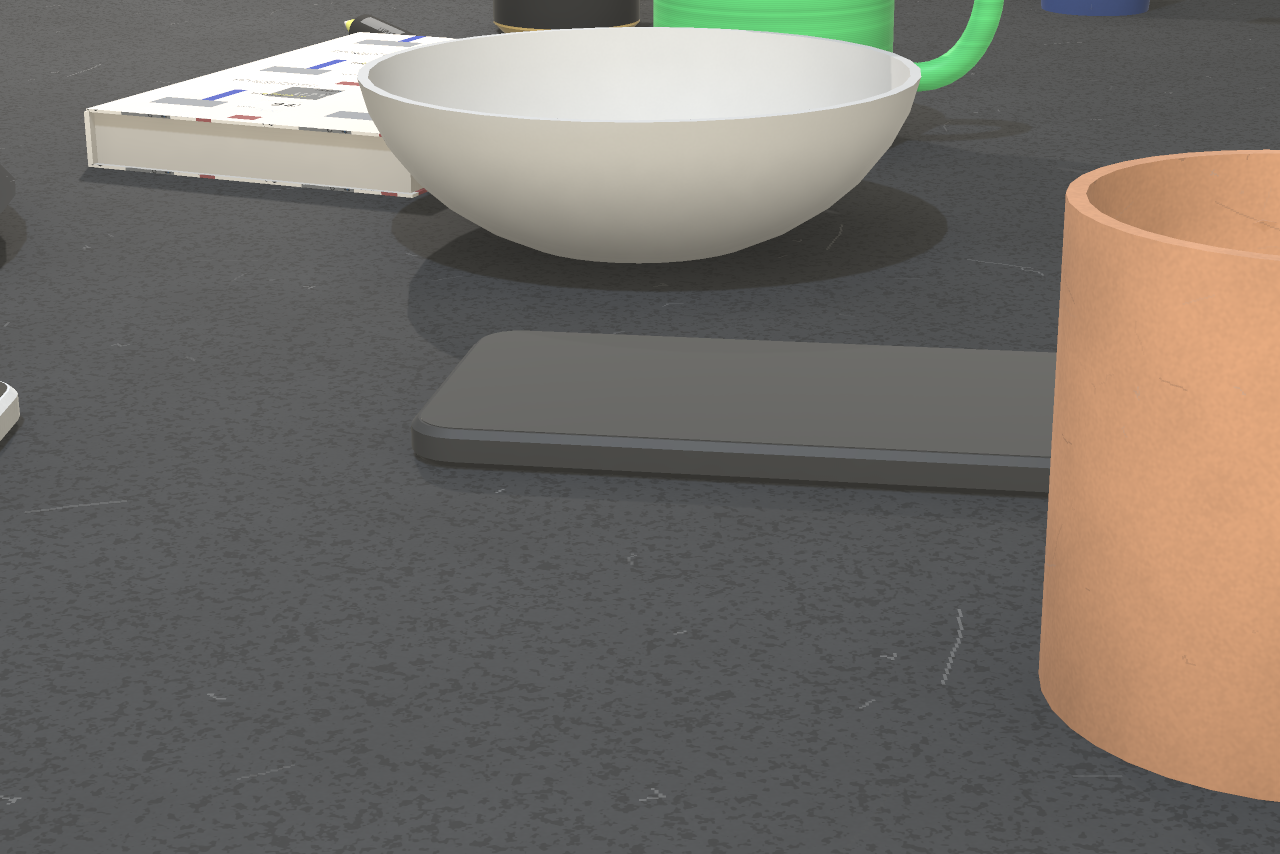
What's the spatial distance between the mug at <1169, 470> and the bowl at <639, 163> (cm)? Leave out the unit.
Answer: 27.1
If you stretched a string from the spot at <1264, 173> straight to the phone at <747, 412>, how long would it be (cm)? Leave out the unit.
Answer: 13.3
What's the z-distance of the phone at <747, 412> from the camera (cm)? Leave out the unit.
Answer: 47.0
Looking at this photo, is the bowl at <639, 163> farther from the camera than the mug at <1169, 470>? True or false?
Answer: true
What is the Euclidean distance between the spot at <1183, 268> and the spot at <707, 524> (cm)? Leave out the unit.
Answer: 14.1
